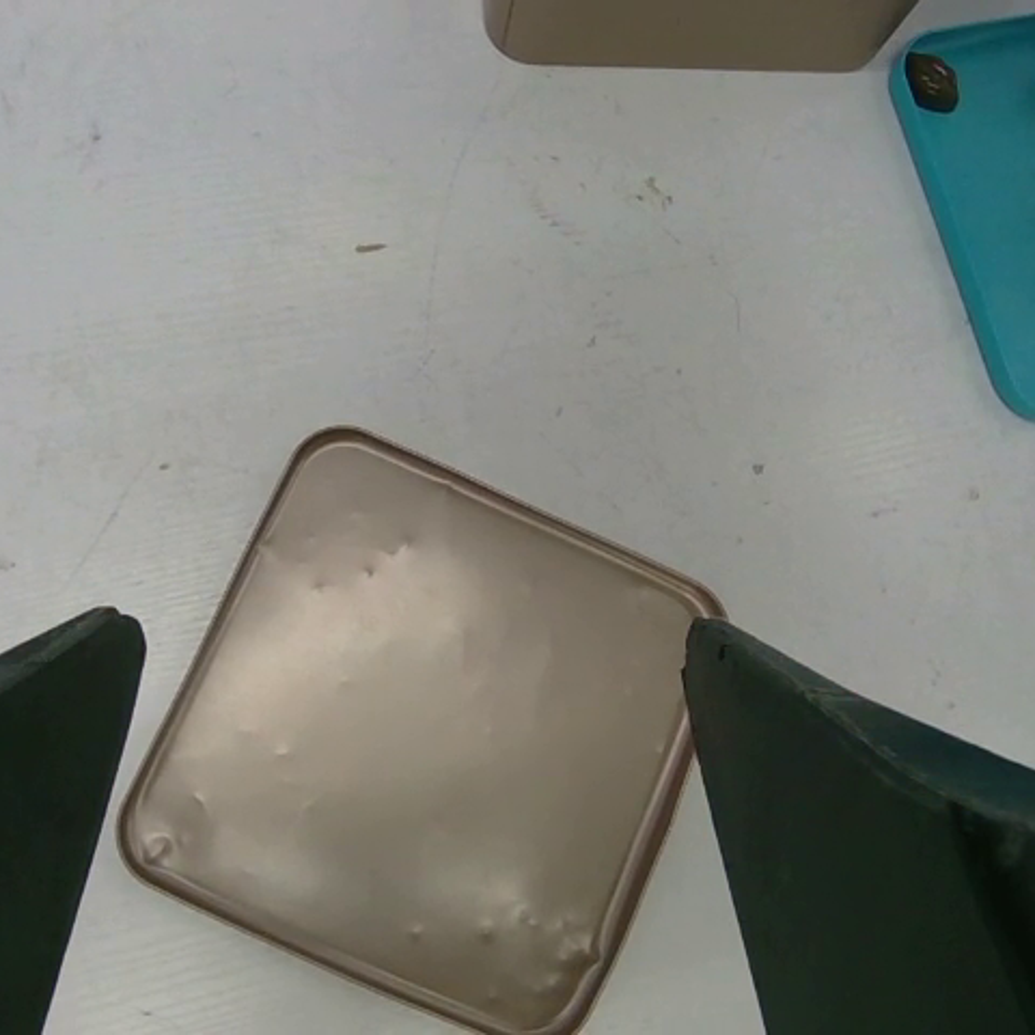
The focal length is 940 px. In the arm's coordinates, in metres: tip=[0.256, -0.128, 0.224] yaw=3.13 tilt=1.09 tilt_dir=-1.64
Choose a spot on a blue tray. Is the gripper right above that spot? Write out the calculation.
Blue tray: pixel (1012, 152)
Where the gripper would land: (379, 684)
Error right in the picture ≈ 0.281 m
Error up in the picture ≈ 0.239 m
Picture right, in the arm's axes = (cos(yaw), sin(yaw)) = (cos(3.13), sin(3.13)) = (-1.000, 0.012)
Picture up, in the arm's axes = (-sin(yaw), cos(yaw)) = (-0.012, -1.000)
Move = error right × picture right + error up × picture up = 0.281 × (-1.000, 0.012) + 0.239 × (-0.012, -1.000) = (-0.284, -0.236) m
Target = tip + move = (0.256, -0.128) + (-0.284, -0.236) = (-0.028, -0.364) m
Distance to move = √((-0.284)² + (-0.236)²) = 0.369 m
Lined up (within 0.02 m)? 0.369 ≥ 0.02, so no
